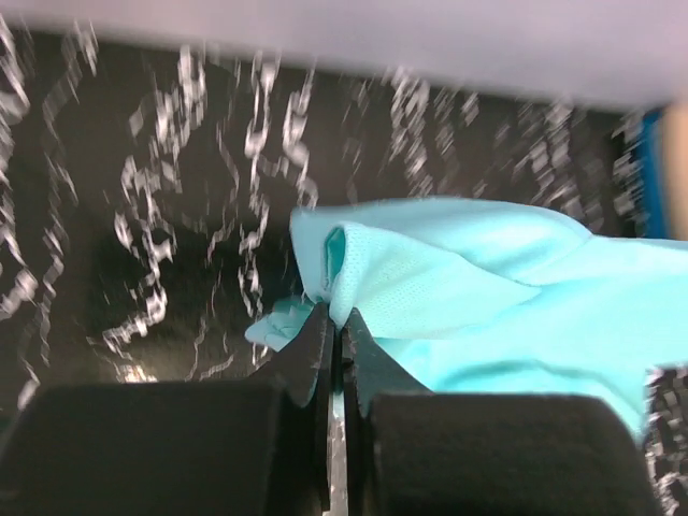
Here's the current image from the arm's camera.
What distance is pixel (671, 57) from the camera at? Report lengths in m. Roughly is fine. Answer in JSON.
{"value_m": 0.46}
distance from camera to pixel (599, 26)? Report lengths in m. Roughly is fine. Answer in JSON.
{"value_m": 0.40}
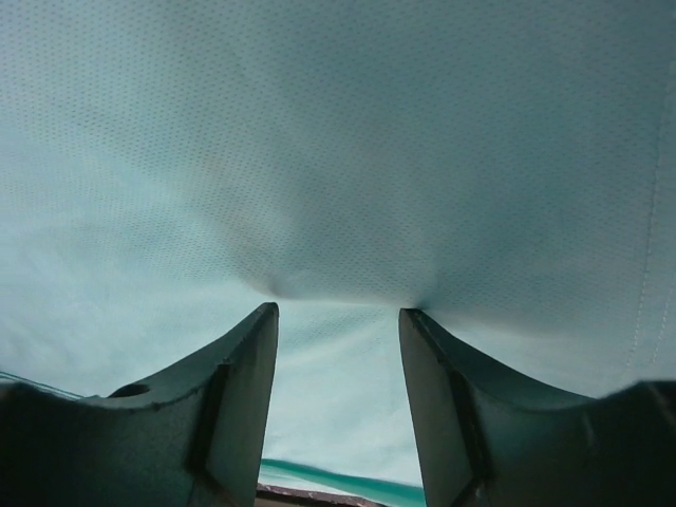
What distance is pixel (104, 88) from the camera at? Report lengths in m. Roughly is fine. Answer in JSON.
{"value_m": 0.11}
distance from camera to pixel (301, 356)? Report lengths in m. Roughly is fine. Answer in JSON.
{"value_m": 0.19}
